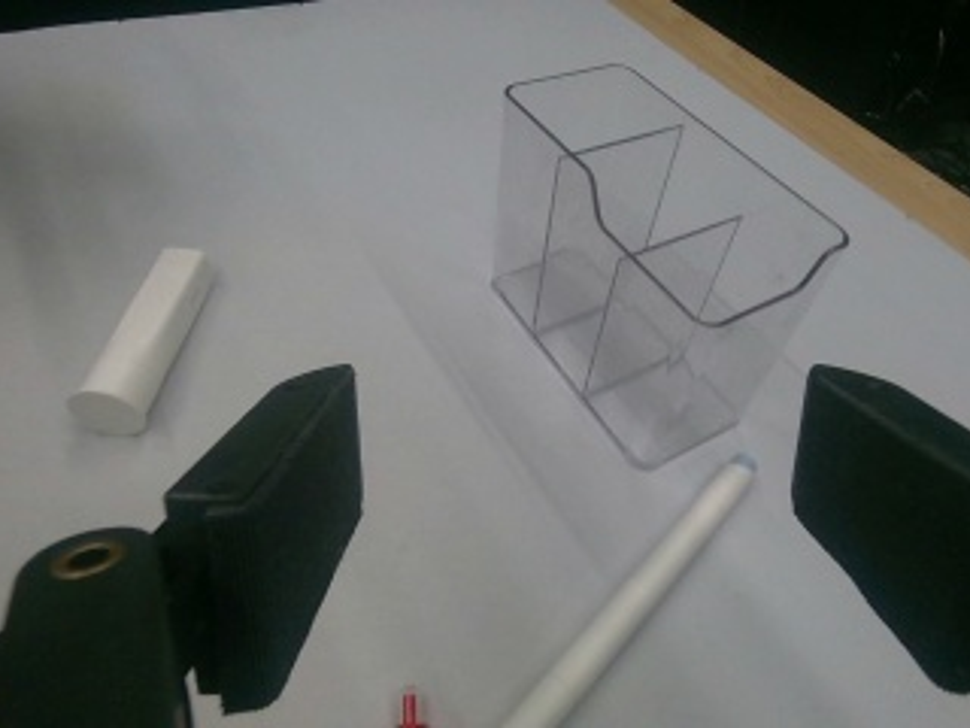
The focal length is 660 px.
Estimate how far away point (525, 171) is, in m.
0.263
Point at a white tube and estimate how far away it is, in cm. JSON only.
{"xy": [110, 401], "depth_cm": 24.1}
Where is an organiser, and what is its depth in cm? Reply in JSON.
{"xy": [686, 332], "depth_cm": 21.3}
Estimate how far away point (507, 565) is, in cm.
23.8
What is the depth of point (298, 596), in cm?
7.6
